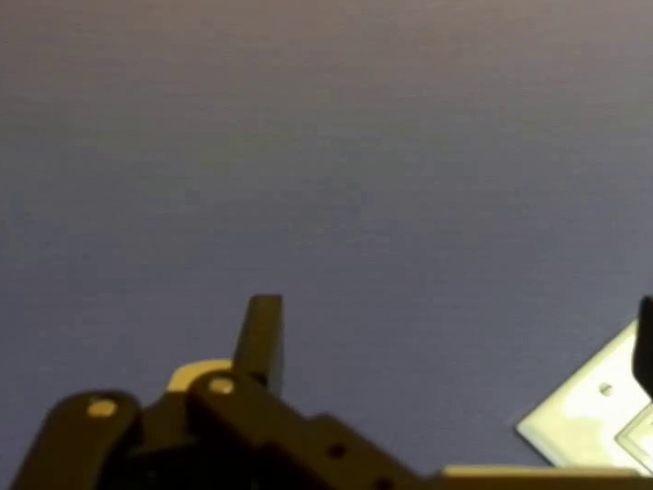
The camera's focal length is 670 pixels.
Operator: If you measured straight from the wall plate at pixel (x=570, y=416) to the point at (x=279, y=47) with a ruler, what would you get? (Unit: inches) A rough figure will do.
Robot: 12 inches
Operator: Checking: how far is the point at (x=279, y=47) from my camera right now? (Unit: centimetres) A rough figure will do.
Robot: 44 centimetres
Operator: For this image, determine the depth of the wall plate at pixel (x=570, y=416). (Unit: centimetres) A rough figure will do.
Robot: 28 centimetres
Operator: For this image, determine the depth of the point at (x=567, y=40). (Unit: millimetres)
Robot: 447 millimetres
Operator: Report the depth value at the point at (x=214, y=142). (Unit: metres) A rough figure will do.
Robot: 0.38 metres
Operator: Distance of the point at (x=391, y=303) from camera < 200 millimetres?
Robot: no
